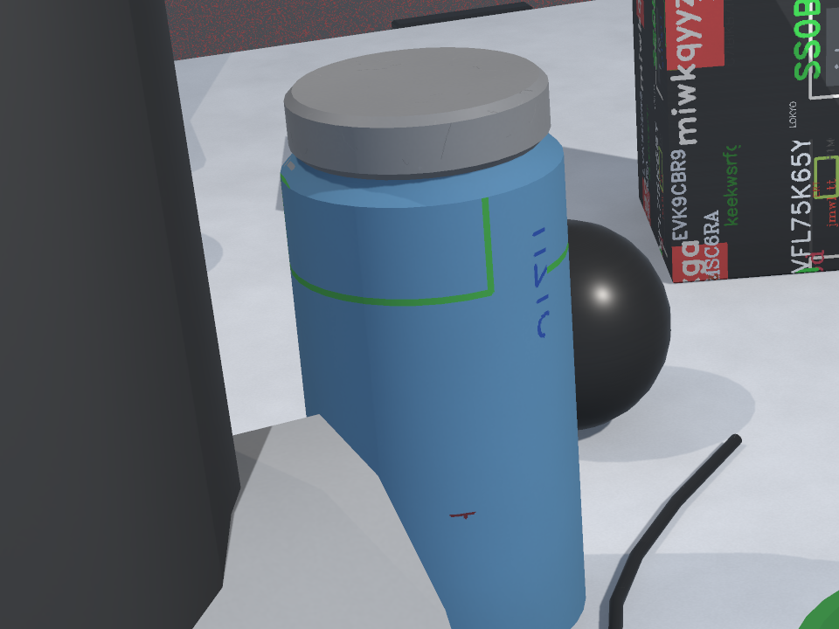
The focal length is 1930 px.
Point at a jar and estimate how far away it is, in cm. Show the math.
Location: (445, 314)
Edge pixels: (299, 348), (571, 334)
Span in pixels = √((571 − 299)² + (348 − 334)²) = 272 px
Actual span ≈ 6.7 cm
Distance from the camera = focal length × actual span / span in pixels = 1930 × 6.7 / 272 = 47.5 cm
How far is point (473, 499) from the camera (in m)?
0.465
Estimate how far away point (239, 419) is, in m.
0.643
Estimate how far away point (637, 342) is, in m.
0.584
